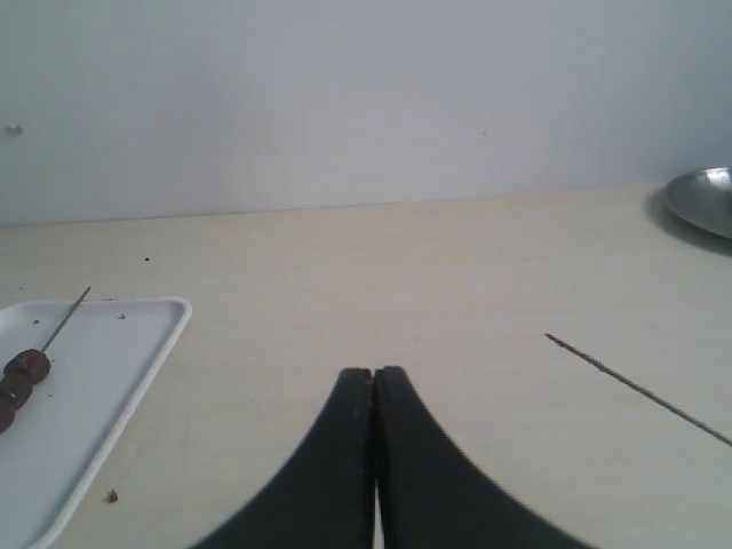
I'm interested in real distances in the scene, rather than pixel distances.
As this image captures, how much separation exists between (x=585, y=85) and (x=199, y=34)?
0.392 m

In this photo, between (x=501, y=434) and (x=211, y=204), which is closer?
(x=501, y=434)

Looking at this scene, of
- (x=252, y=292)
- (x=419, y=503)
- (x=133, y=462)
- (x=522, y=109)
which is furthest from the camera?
(x=522, y=109)

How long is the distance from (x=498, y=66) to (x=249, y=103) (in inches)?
10.26

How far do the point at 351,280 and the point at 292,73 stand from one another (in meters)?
0.225

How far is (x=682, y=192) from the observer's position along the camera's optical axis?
24.25 inches

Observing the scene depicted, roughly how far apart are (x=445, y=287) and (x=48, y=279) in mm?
406

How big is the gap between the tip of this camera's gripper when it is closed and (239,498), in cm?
24.9

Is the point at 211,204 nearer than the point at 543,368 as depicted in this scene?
No

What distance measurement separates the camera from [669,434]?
348mm

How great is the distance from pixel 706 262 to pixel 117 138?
611mm

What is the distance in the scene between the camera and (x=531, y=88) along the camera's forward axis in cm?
58.4

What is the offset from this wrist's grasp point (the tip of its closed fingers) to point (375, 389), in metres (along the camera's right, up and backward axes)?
(0.001, 0.008, 0.016)

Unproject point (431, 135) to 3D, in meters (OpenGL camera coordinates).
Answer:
(0.074, 0.128, -0.617)

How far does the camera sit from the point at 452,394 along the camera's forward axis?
0.390 m

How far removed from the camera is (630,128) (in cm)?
60.7

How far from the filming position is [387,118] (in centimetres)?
60.8

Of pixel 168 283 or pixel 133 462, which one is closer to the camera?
pixel 133 462

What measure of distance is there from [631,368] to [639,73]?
0.326m

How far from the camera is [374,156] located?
0.634 metres

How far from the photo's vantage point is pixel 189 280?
1.836 feet

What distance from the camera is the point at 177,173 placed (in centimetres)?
65.6

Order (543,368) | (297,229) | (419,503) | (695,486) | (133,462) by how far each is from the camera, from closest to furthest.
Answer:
(419,503), (695,486), (133,462), (543,368), (297,229)

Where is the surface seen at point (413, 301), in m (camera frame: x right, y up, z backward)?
(0.043, -0.043, -0.496)

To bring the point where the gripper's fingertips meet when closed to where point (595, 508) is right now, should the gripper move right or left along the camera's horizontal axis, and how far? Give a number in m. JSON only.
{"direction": "right", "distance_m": 0.123}

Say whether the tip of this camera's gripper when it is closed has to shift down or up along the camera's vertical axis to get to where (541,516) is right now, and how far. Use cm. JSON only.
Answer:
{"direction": "down", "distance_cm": 10.8}

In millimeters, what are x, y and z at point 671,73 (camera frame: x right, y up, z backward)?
(309, 179, -572)
